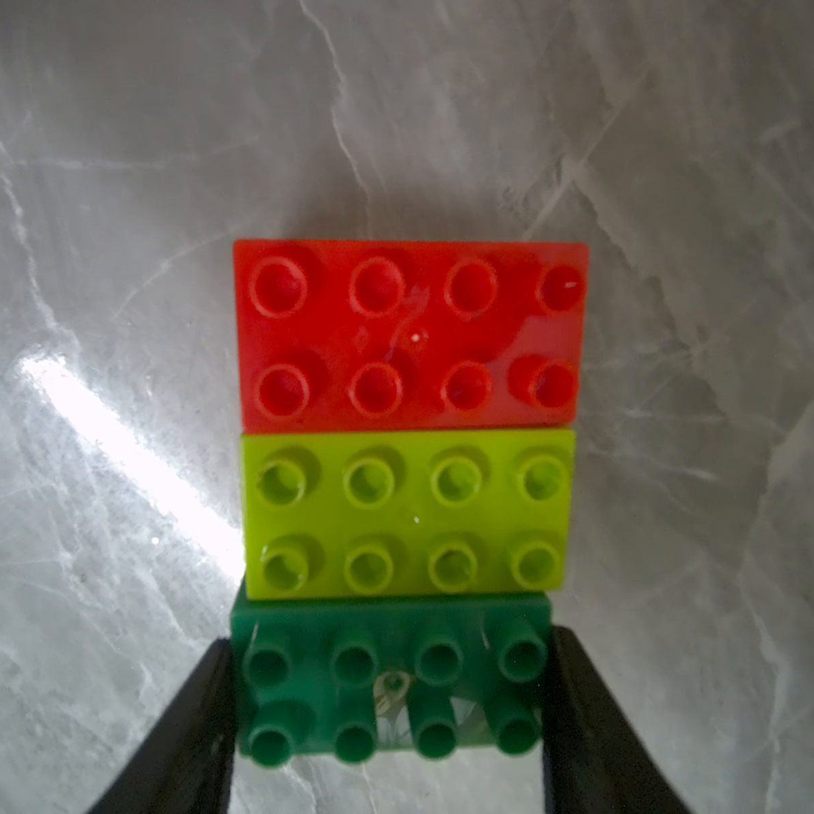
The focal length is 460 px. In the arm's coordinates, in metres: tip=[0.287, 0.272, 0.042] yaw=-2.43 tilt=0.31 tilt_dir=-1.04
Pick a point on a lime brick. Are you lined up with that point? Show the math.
Lime brick: pixel (371, 513)
Spot straight below the gripper: (359, 666)
Offset right in the image ~ 0.001 m
Offset up in the image ~ 0.032 m
Image right, in the arm's axes = (cos(yaw), sin(yaw)) = (cos(-2.43), sin(-2.43)) = (-0.757, -0.653)
Image up, in the arm's axes = (-sin(yaw), cos(yaw)) = (0.653, -0.757)
Move = offset right * image right + offset up * image up = 0.001 * (-0.757, -0.653) + 0.032 * (0.653, -0.757) = (0.020, -0.025) m
New position = tip + move = (0.287, 0.272) + (0.020, -0.025) = (0.307, 0.247) m
Distance to move = sqrt(0.020**2 + (-0.025)**2) = 0.032 m
Lined up (within 0.02 m)? 0.032 >= 0.02, so no
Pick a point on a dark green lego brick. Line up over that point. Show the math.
Dark green lego brick: pixel (362, 676)
Spot straight below the gripper: (359, 666)
Offset right in the image ~ 0.000 m
Offset up in the image ~ 0.004 m
Image right, in the arm's axes = (cos(yaw), sin(yaw)) = (cos(-2.43), sin(-2.43)) = (-0.757, -0.653)
Image up, in the arm's axes = (-sin(yaw), cos(yaw)) = (0.653, -0.757)
Move = offset right * image right + offset up * image up = 0.000 * (-0.757, -0.653) + 0.004 * (0.653, -0.757) = (0.003, -0.003) m
New position = tip + move = (0.287, 0.272) + (0.003, -0.003) = (0.290, 0.269) m
Distance to move = sqrt(0.003**2 + (-0.003)**2) = 0.004 m
Lined up already (within 0.02 m)? 0.004 < 0.02, so yes
